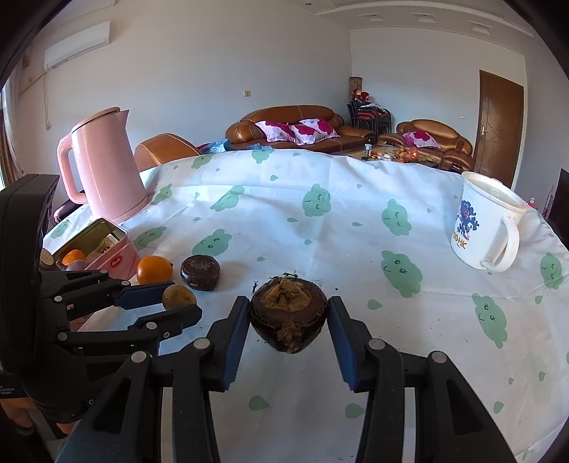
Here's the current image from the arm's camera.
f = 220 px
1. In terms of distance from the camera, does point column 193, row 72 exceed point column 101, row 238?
yes
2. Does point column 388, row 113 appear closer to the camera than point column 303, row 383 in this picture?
no
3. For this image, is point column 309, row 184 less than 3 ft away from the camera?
yes
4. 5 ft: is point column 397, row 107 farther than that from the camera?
yes
